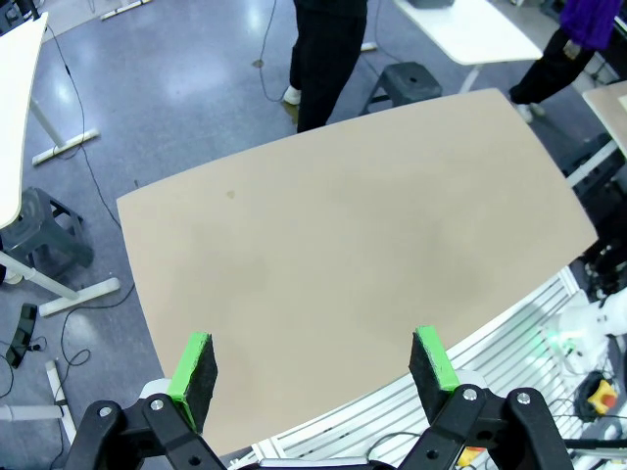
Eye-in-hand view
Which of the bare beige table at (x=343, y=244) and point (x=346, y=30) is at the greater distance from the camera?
Of the bare beige table at (x=343, y=244) and point (x=346, y=30), the one sitting further away is point (x=346, y=30).
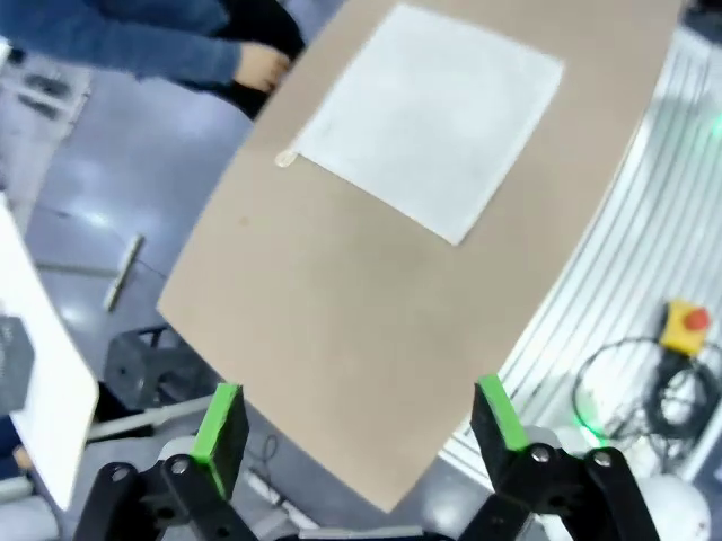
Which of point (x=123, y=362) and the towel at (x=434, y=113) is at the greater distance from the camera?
Of point (x=123, y=362) and the towel at (x=434, y=113), the one sitting further away is point (x=123, y=362).
